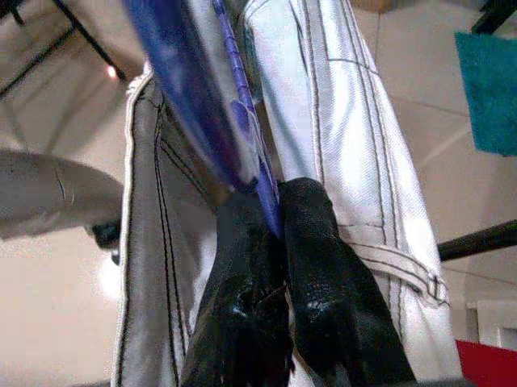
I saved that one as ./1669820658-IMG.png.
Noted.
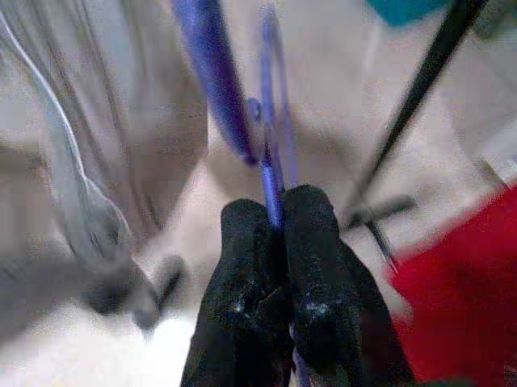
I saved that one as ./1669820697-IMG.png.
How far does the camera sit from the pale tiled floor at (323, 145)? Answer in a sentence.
Its depth is about 91.6 cm.
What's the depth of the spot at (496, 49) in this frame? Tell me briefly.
Roughly 94.4 cm from the viewpoint.
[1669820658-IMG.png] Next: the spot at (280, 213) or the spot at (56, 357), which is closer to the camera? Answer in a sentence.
The spot at (280, 213) is nearer.
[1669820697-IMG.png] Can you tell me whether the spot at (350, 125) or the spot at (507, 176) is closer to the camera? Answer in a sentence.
It looks like the spot at (507, 176) is nearer.
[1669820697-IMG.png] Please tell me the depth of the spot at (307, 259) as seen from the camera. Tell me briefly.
About 6.4 cm.
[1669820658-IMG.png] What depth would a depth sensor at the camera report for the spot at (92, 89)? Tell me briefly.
99.6 cm, roughly.
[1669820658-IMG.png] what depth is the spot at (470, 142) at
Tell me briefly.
Around 104.2 cm.
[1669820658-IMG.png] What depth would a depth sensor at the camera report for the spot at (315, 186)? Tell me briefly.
8.5 cm.
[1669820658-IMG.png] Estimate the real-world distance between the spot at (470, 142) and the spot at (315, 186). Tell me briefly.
Straight line: 117.7 cm.
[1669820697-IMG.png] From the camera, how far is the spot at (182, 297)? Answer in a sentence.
It's 79.5 cm away.
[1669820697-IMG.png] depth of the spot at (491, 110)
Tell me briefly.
Roughly 90.6 cm.
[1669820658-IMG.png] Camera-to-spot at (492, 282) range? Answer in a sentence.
The camera is 90.0 cm from the spot at (492, 282).
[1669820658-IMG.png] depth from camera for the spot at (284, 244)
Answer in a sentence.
It's roughly 7.3 cm from the lens.
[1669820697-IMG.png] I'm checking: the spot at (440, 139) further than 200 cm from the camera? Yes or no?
no
